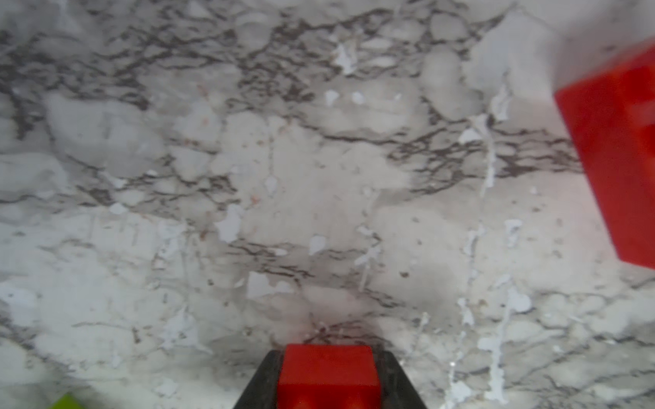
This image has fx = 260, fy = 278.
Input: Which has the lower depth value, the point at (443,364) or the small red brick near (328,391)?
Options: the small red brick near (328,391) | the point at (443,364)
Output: the small red brick near (328,391)
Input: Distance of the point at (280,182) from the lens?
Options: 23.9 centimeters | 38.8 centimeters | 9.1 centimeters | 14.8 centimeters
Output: 9.1 centimeters
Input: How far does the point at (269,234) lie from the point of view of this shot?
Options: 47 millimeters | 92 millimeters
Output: 92 millimeters
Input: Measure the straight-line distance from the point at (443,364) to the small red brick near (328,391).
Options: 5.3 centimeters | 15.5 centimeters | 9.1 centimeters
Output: 5.3 centimeters
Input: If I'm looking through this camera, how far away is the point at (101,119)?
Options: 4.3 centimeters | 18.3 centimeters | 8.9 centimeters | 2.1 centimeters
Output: 8.9 centimeters
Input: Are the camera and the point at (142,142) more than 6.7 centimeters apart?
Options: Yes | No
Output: Yes
